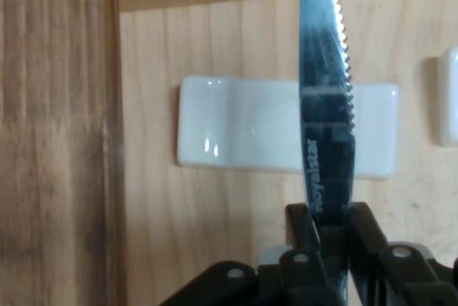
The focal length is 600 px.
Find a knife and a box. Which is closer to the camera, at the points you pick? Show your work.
Knife: pixel (325, 119), depth ≈ 17.9 cm
Box: pixel (8, 169), depth ≈ 20.2 cm
Comparison: 17.9 < 20.2
Closer to the camera: knife
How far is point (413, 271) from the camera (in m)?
0.14
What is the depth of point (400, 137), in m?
0.29
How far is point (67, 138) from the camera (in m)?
0.20
